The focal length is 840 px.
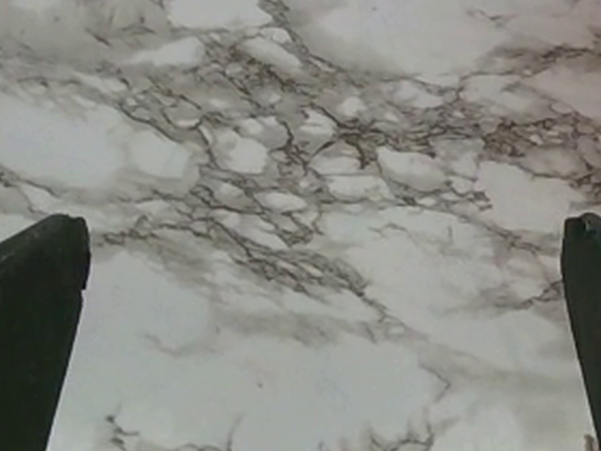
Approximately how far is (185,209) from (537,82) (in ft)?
0.756

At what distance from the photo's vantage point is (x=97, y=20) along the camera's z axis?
0.461 m

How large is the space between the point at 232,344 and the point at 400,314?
0.279 ft

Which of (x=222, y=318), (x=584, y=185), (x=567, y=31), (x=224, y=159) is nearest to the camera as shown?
(x=222, y=318)

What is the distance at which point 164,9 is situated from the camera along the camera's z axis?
0.472 metres

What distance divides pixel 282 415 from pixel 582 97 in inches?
10.56

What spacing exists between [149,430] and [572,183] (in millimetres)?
267

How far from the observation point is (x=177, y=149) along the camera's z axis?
44.0 centimetres

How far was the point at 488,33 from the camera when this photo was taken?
0.511 meters

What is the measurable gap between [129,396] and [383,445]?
0.385 feet

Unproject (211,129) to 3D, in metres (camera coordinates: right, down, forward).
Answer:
(-0.047, -0.051, 0.448)

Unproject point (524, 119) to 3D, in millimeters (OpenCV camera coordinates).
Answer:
(134, -63, 490)

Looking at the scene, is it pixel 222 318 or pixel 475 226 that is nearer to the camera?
pixel 222 318

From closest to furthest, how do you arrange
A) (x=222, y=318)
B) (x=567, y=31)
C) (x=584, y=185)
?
(x=222, y=318) → (x=584, y=185) → (x=567, y=31)

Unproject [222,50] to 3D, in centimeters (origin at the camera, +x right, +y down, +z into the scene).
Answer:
(-4.4, -9.8, 46.9)

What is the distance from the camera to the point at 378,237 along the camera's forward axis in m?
0.442

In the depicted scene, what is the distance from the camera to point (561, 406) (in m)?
0.425

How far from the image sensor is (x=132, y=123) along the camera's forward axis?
1.444 feet

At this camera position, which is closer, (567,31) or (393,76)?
(393,76)

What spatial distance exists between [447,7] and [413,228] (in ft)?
0.512

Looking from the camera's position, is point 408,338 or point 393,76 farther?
point 393,76

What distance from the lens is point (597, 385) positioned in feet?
0.425

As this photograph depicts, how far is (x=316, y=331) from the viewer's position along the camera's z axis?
0.416m
